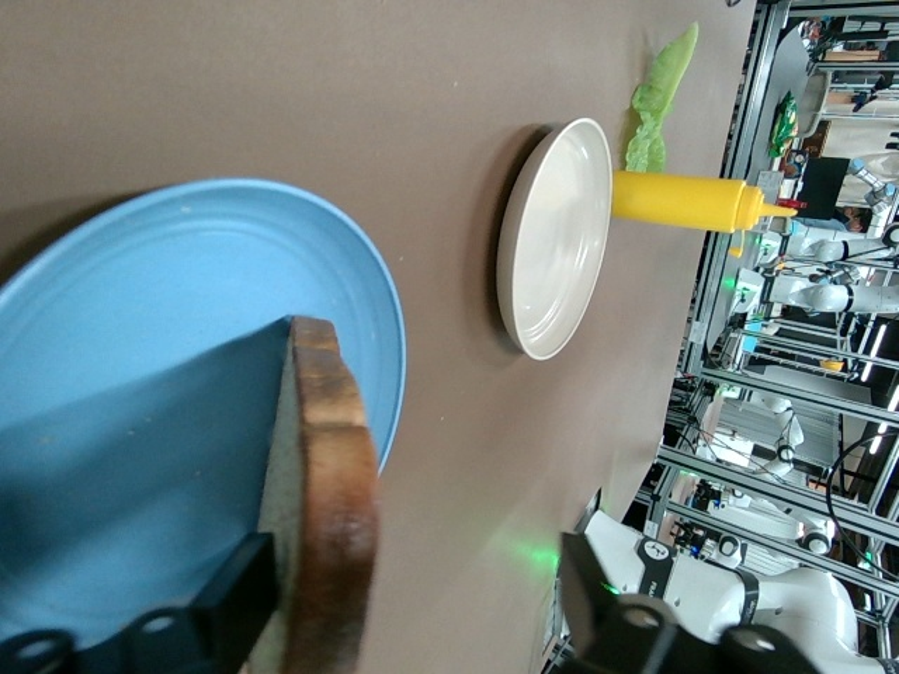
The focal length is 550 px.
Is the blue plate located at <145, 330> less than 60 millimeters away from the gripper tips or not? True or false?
False.
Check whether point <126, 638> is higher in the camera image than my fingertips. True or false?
False.
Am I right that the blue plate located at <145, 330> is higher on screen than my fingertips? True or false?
True.
